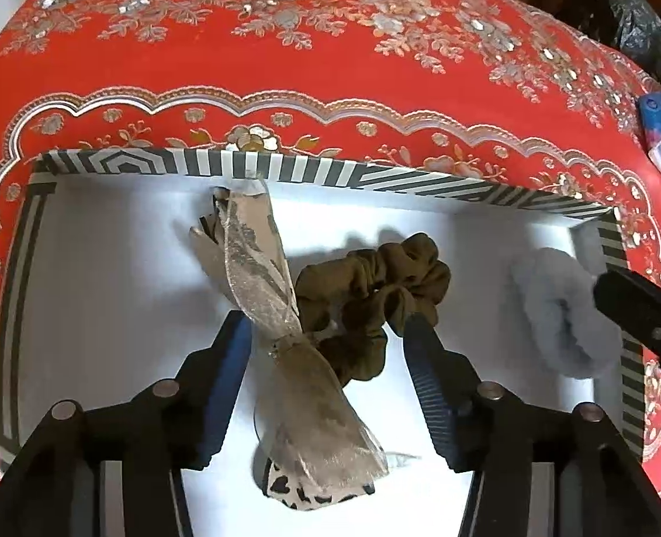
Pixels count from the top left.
Guess how far the beige sheer ribbon bow located at (272, 298) is from the lens. (Unit: centimetres) Number only.
12.7
Is the red floral tablecloth located at (272, 47) nearer the camera than the fluffy pale blue scrunchie located at (559, 316) is? True or false?
false
what is distance between the olive scrunchie located at (377, 287) and the striped-rim box located at (307, 173)
(Unit: centimetres) Number only.
5.7
Any idea how far point (200, 160) is from the fluffy pale blue scrunchie located at (559, 316) in centimetres? Number only.
18.6
